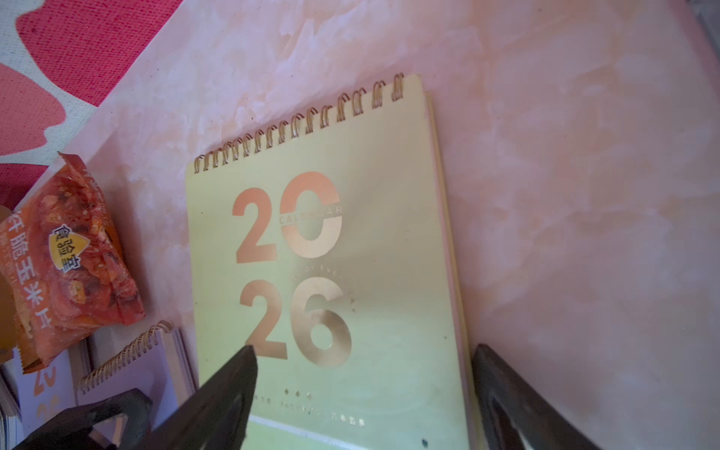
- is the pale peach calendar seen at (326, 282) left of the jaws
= yes
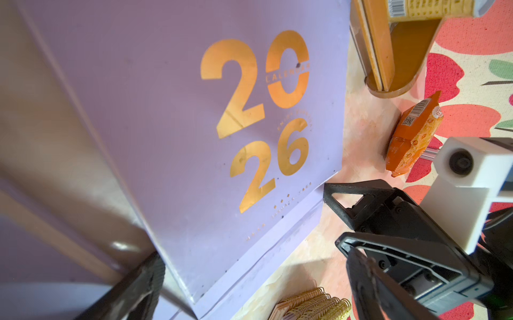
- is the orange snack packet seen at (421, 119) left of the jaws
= no
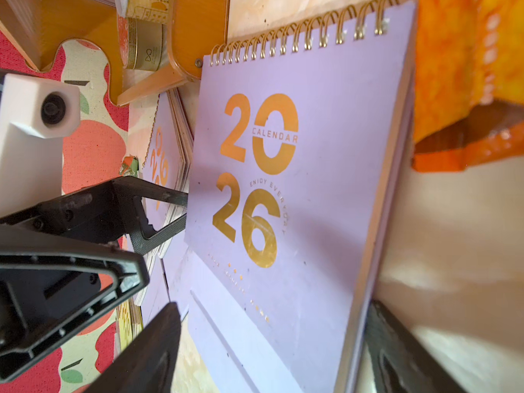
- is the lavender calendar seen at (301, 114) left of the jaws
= no
